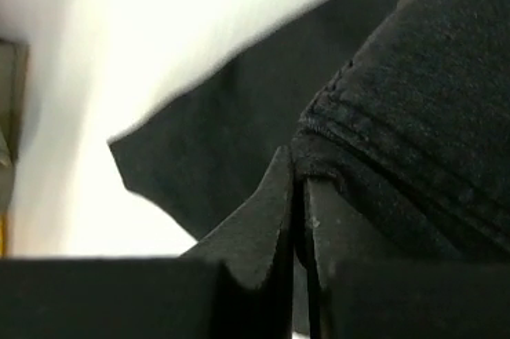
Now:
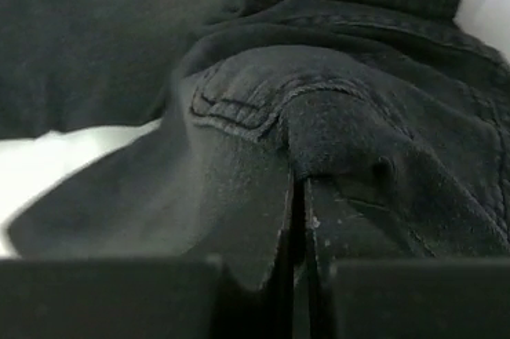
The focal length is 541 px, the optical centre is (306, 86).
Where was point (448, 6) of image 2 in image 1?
out of view
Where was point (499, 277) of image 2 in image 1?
on the gripper
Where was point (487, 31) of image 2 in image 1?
out of view
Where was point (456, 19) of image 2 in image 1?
out of view
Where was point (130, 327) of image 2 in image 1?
on the gripper
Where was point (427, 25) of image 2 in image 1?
out of view
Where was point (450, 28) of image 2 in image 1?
out of view
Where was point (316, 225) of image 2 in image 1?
on the gripper
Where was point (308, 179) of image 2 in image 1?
on the gripper
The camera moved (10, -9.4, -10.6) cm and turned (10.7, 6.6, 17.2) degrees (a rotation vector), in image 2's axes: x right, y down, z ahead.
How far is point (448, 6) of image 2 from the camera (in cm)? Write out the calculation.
Match in image 1: out of view, so can't triangulate
Estimated depth ≈ 31.2 cm
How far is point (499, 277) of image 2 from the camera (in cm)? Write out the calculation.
Match in image 1: it moves with the camera, so can't triangulate
Estimated depth ≈ 3.4 cm
